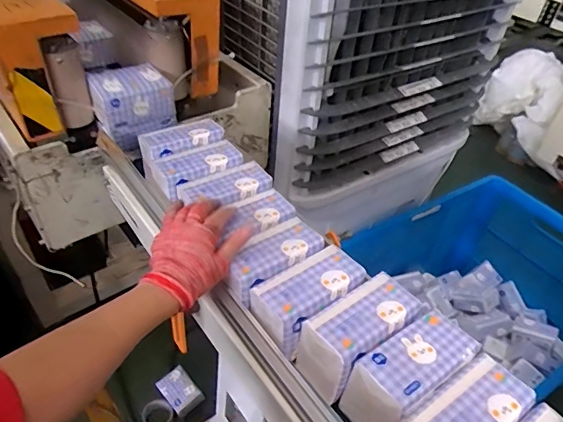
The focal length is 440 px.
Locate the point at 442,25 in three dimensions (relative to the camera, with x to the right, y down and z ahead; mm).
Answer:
(349, -403, 980)

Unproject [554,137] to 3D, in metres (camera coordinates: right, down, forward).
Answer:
(1.325, -0.354, 2.169)

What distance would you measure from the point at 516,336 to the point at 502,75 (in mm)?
1683

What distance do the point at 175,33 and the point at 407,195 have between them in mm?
834

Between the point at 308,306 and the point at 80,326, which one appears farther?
the point at 308,306

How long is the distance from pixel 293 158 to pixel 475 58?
0.579 meters

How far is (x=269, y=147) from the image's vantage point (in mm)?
1012

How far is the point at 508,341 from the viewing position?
1406mm

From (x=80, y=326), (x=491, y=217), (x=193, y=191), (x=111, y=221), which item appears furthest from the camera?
(x=491, y=217)

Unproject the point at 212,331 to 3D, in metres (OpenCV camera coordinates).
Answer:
(-0.094, 0.164, 0.592)

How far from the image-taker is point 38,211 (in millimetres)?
739

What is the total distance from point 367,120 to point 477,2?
347mm

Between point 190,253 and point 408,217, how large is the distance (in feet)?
3.242

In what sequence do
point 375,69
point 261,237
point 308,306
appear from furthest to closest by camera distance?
point 375,69
point 261,237
point 308,306

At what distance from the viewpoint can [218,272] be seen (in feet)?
1.533

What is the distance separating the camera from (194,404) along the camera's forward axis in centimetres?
129.6

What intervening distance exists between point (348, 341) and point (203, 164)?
32.9 centimetres

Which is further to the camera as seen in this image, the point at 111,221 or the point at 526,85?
the point at 526,85

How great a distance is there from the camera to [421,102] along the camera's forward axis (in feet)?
3.495

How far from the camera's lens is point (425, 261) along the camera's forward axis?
1.644 meters

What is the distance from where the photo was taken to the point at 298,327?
17.62 inches

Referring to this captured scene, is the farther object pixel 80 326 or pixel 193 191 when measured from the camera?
pixel 193 191

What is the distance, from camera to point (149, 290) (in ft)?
1.396
